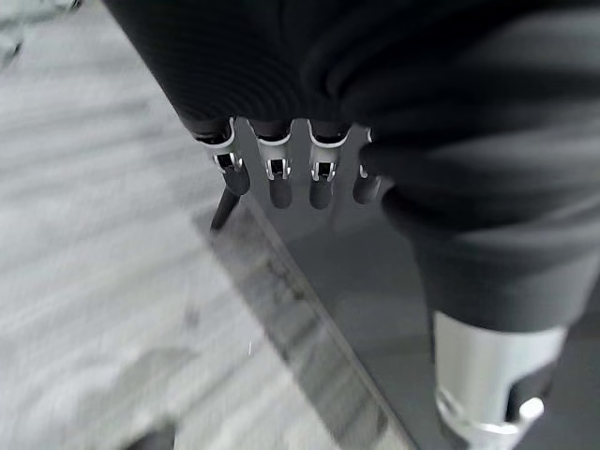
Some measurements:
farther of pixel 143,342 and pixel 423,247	pixel 143,342
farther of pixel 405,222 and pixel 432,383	pixel 432,383
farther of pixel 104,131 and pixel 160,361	pixel 104,131
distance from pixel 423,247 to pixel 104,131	76.4cm
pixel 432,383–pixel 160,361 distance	45.3cm
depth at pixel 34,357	45.4cm
